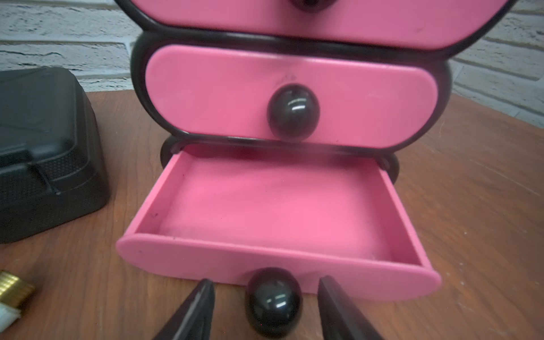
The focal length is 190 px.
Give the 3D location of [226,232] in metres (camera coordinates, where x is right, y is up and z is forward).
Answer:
(-0.032, -0.042, 0.145)

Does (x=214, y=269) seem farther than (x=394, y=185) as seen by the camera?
No

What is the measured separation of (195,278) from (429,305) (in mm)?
157

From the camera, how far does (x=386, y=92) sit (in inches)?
4.43

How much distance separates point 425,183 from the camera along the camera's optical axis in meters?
0.216

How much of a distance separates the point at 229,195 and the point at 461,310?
182mm

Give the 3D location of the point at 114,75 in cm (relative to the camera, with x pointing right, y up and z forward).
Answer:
(-28.4, 17.0, 35.1)

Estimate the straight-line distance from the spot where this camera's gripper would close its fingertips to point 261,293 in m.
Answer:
0.006

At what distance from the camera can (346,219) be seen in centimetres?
15.9

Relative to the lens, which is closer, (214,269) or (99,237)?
(214,269)

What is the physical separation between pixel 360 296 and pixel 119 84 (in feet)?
1.562

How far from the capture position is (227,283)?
0.393ft

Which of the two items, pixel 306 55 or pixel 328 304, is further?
pixel 306 55

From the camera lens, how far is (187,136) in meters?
0.136

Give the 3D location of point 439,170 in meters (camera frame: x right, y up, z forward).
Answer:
(0.212, 0.004, 0.235)

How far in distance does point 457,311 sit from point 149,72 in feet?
0.793

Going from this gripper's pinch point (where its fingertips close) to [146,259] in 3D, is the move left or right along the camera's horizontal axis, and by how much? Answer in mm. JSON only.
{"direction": "left", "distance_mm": 69}

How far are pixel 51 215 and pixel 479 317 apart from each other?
0.300 metres

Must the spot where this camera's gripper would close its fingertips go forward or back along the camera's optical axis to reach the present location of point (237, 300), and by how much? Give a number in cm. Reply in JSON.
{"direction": "forward", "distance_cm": 2.5}

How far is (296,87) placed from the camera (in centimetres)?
10.6

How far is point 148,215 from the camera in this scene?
4.59 inches

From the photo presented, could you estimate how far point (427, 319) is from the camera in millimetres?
122

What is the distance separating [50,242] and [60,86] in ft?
0.492

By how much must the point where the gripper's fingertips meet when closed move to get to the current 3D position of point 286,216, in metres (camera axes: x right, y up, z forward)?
(0.015, 0.018, 0.061)

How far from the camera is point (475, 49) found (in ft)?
1.476

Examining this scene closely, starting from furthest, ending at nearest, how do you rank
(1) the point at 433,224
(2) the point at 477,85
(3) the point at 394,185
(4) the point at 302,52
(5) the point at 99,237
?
(2) the point at 477,85 → (3) the point at 394,185 → (1) the point at 433,224 → (5) the point at 99,237 → (4) the point at 302,52

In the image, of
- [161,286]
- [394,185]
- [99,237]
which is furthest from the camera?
[394,185]
